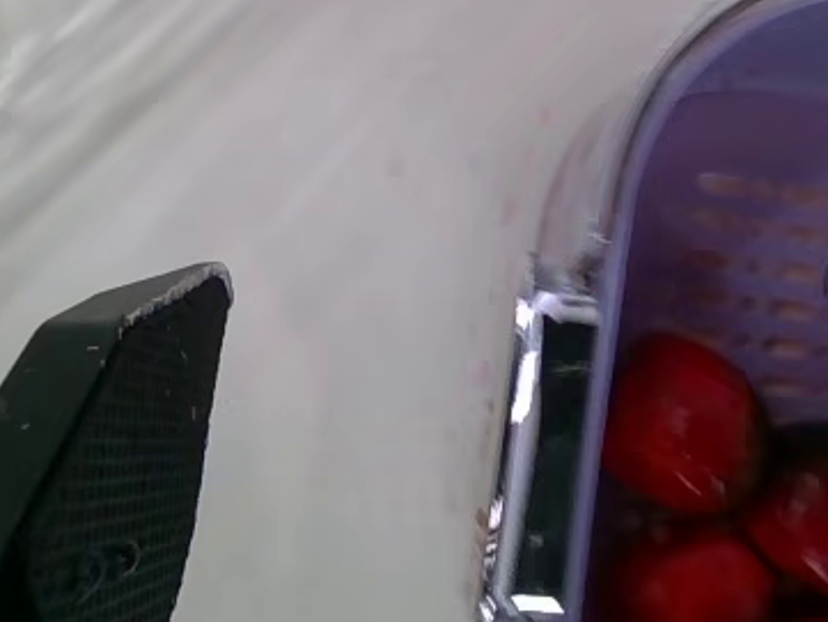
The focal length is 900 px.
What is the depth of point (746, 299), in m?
0.17
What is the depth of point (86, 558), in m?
0.06
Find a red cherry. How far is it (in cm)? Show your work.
Pixel: (684, 430)
Opposite edges: (662, 503), (712, 352)
Size in the image = sqrt((712 - 662)**2 + (503 - 352)**2) = 159 px
Physical size ~ 2.8 cm
Depth = focal length * physical size / size in the image = 900 * 2.8 / 159 = 15.8 cm
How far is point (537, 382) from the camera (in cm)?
11.7
